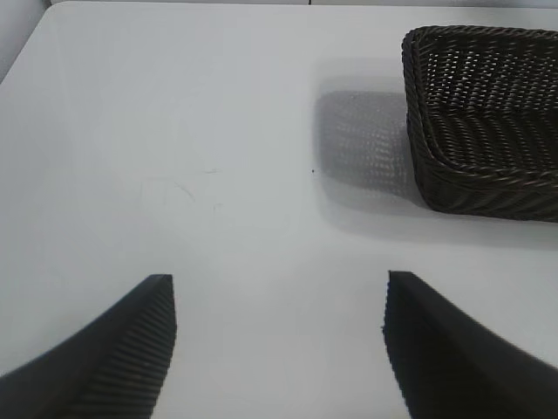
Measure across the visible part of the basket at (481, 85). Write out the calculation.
Physical size ≈ 19.0 cm
Edge pixels: (480, 27), (480, 215)
Apparent size = 215 - 27 = 188 px
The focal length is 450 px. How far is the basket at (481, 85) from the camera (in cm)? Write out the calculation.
Depth = focal length · physical size / apparent size = 450 · 19.0 / 188 = 45.5 cm
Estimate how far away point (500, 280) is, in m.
0.390
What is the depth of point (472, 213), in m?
0.426
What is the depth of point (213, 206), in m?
0.430
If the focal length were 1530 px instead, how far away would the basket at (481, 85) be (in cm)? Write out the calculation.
Depth = focal length · physical size / apparent size = 1530 · 19.0 / 188 = 154.6 cm
